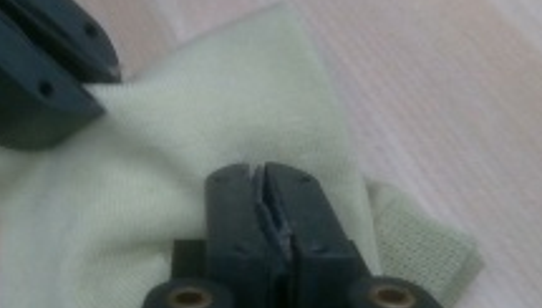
Comparing the spot at 54,218 and the spot at 502,198, the more distant object is the spot at 502,198.
Seen from the camera, the spot at 260,99 lies at a depth of 0.099 m.
The depth of the spot at 417,281 is 0.103 m.
From the look of it, the spot at 205,266 is 0.076 m from the camera.
Between the spot at 323,233 and the spot at 28,13, the object deeper in the scene is the spot at 28,13.
The distance separating the spot at 28,13 and the spot at 54,218 is roughly 0.038 m.
